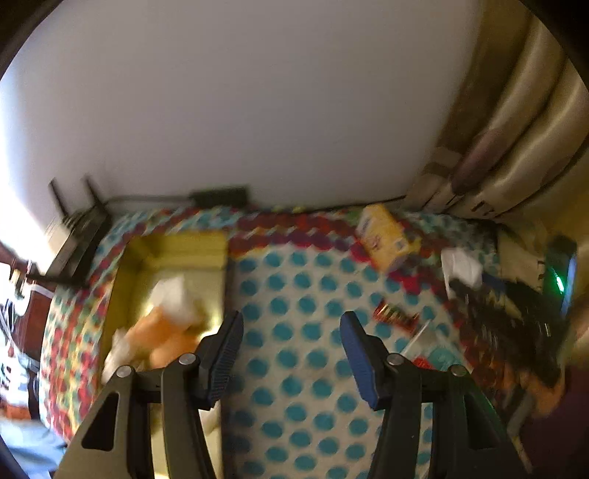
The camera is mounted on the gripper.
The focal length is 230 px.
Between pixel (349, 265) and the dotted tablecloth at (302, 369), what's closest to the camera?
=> That would be the dotted tablecloth at (302, 369).
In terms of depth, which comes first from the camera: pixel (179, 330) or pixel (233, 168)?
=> Pixel (179, 330) sits closer.
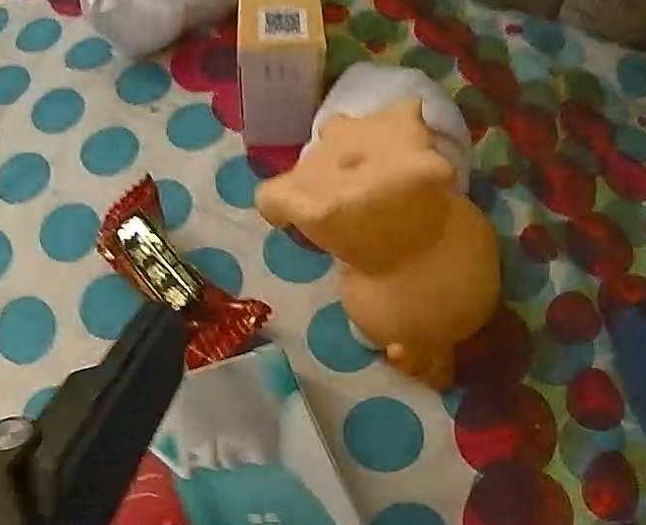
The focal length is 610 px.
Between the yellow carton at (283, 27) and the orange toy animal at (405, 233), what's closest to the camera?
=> That would be the orange toy animal.
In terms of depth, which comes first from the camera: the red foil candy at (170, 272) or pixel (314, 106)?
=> The red foil candy at (170, 272) sits closer.
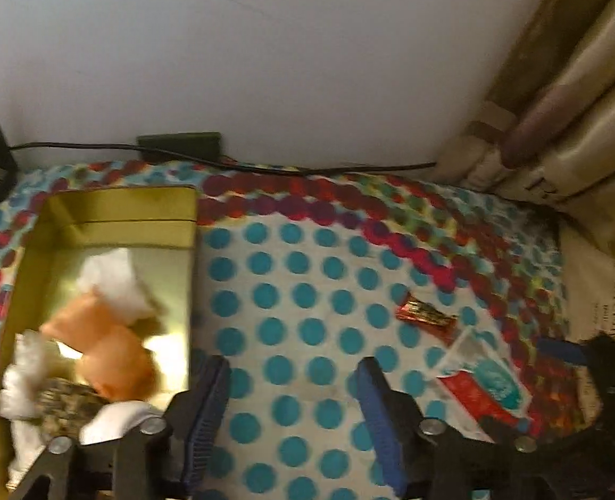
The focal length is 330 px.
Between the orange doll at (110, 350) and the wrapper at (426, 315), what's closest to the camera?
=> That would be the orange doll.
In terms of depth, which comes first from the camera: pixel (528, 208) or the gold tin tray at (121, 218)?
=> The gold tin tray at (121, 218) sits closer.
